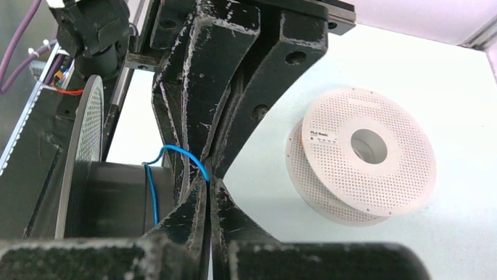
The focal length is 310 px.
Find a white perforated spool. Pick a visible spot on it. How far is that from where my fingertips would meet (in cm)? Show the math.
Where the fingertips would meet: at (209, 184), depth: about 14.9 cm
White perforated spool: at (385, 188), depth: about 41.0 cm
Forward = object depth - fingertip depth = 41.0 - 14.9 = 26.1 cm
Right of the fingertips: about 23.3 cm
Down from the fingertips: about 3.6 cm
Total distance = sqrt(forward^2 + right^2 + down^2) = sqrt(26.1^2 + 23.3^2 + 3.6^2) = 35.2 cm
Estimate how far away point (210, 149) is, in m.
0.152
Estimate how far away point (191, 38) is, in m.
0.108
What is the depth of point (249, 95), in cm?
13.3
